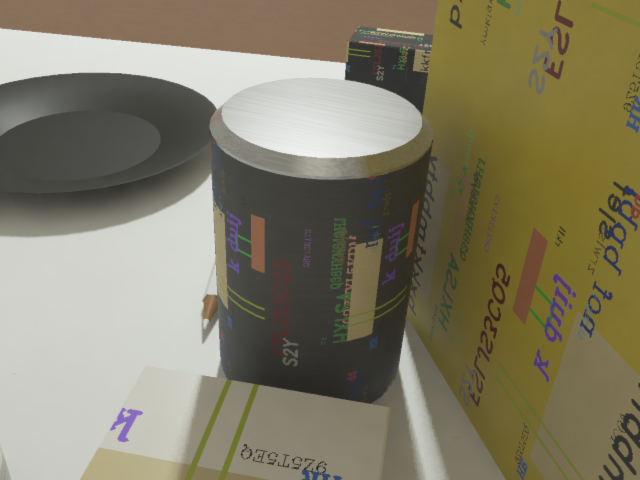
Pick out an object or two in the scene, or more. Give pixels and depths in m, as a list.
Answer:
- plate (96, 130): 0.452 m

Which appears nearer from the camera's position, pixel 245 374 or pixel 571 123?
pixel 571 123

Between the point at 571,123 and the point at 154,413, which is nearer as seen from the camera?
the point at 571,123

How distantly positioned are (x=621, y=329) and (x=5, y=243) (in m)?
0.294

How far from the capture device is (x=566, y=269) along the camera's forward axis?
189 millimetres

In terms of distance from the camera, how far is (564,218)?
18.7 centimetres

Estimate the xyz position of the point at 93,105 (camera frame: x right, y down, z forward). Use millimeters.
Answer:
(-161, -95, 481)

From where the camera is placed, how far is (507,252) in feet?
0.716

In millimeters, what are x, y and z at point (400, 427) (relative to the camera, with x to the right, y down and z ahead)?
(30, 71, 256)

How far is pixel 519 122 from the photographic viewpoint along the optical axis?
0.203m

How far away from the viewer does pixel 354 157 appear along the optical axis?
0.198 m

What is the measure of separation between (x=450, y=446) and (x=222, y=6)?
382.4 cm

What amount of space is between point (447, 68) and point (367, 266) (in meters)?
0.080

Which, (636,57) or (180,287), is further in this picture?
(180,287)

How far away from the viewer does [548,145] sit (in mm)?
190

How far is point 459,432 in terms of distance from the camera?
10.04 inches

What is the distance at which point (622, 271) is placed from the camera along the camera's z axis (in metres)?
0.167

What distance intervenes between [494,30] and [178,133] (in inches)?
10.77
